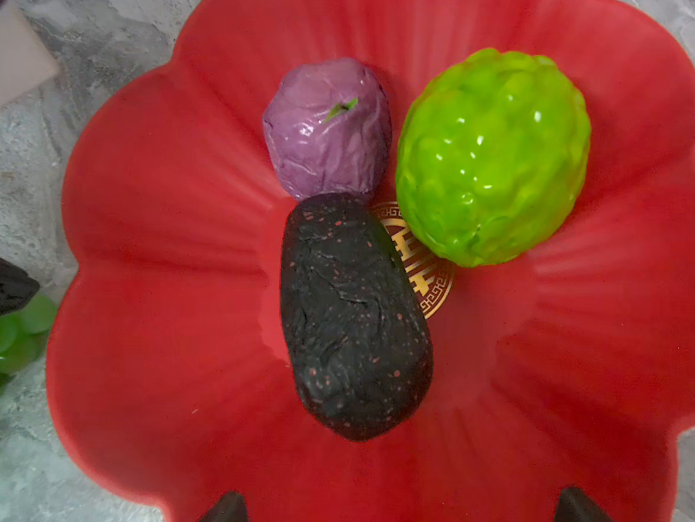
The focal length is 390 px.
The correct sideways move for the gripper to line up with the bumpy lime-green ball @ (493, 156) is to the right.
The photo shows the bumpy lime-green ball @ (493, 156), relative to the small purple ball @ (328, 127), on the right.
